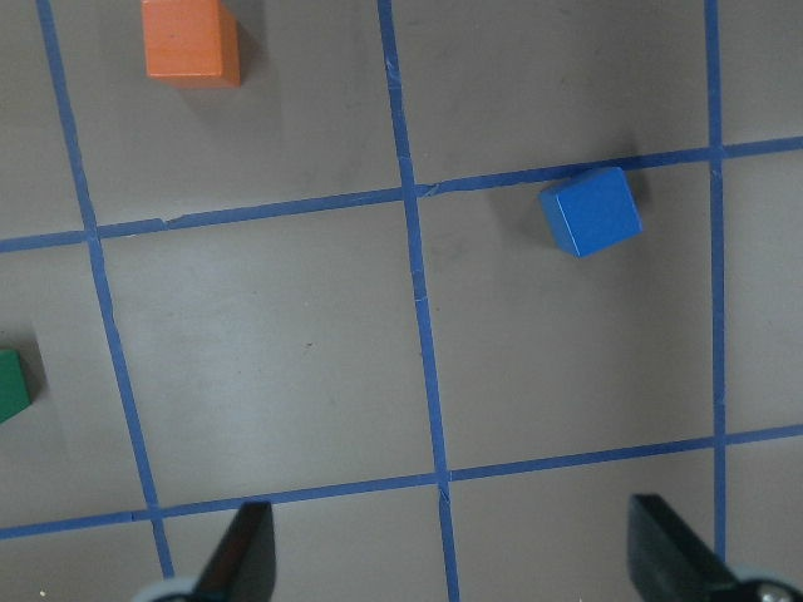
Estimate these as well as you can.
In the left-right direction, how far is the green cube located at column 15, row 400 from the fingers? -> 315 millimetres left
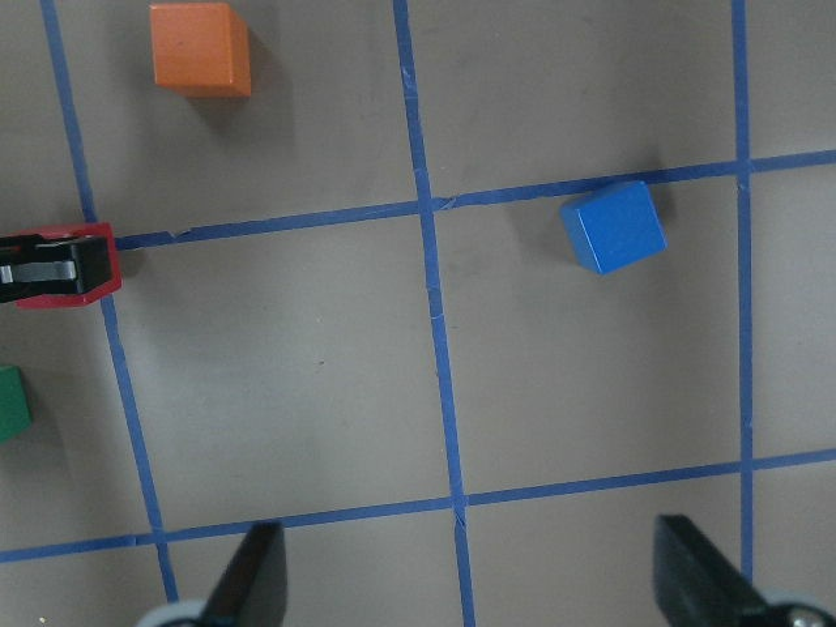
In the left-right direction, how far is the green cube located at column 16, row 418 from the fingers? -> 316 millimetres left
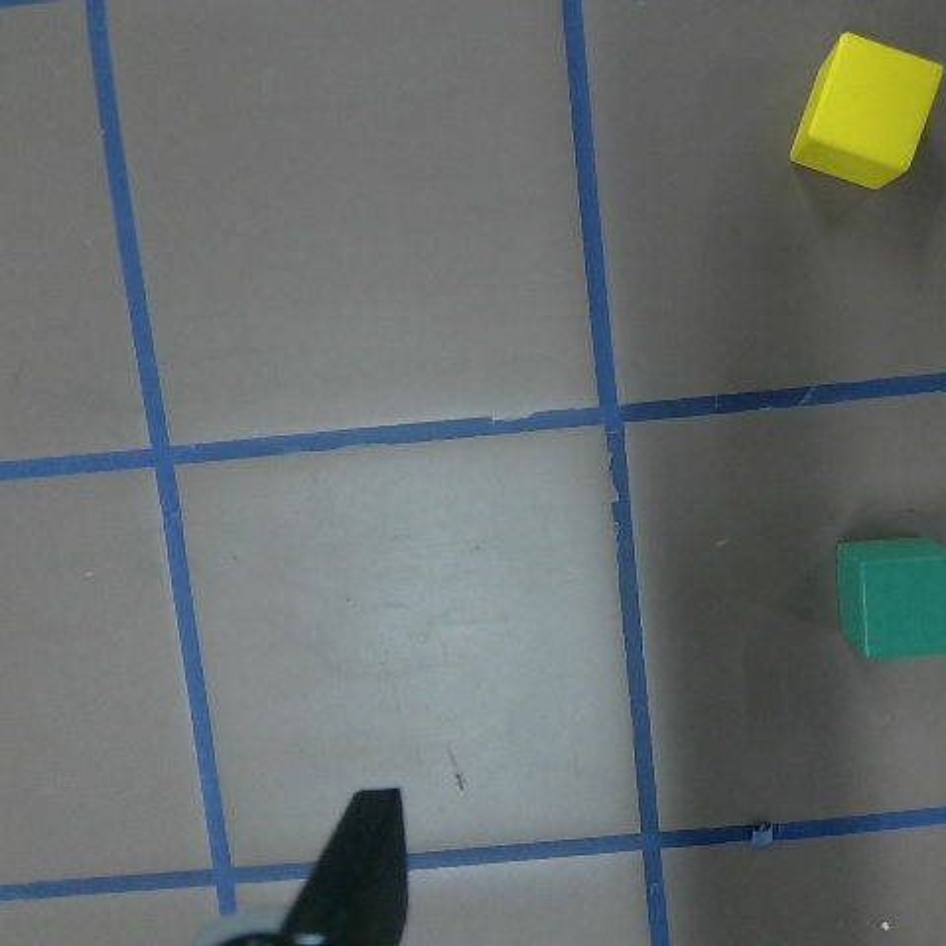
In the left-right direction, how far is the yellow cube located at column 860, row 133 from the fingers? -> 101 millimetres right
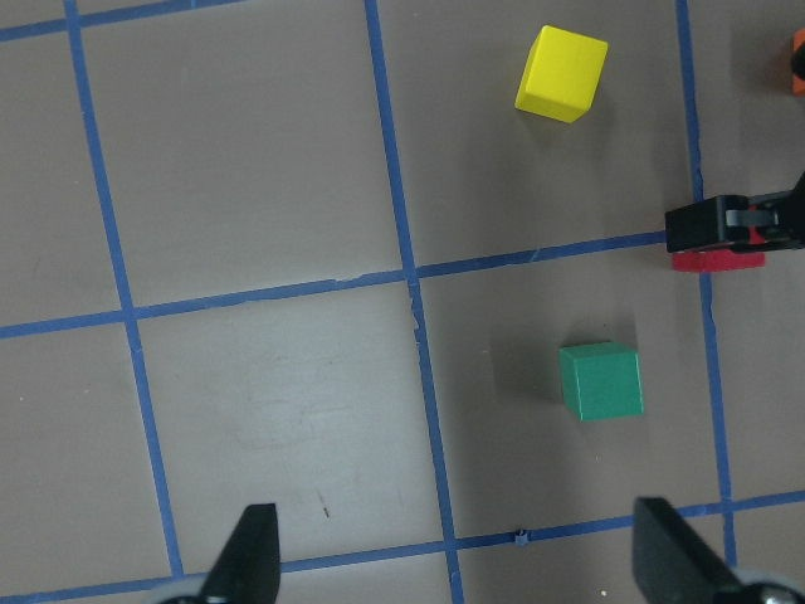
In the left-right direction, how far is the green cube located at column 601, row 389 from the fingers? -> 133 millimetres right
